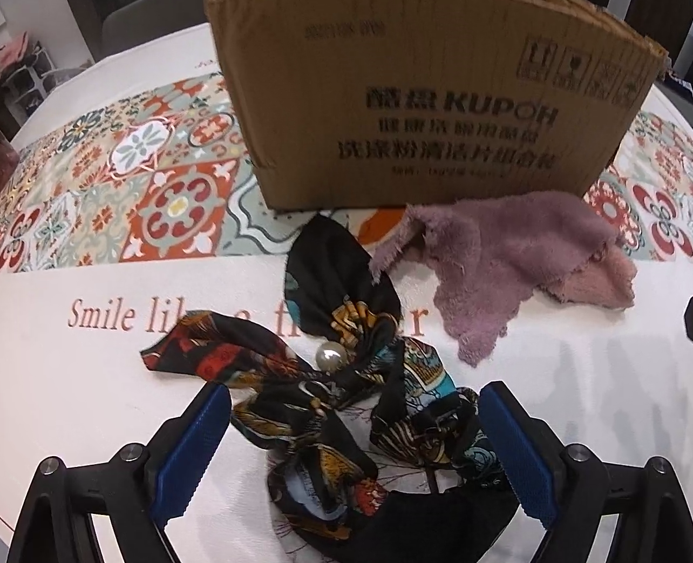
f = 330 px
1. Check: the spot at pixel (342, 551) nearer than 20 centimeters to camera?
Yes
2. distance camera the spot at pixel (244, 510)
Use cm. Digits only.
14.5
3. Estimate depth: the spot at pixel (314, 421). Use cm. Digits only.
11.5
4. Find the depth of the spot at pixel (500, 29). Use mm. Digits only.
101
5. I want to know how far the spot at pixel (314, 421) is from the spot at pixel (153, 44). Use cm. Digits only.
79.1
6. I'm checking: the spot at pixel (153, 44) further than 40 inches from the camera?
No
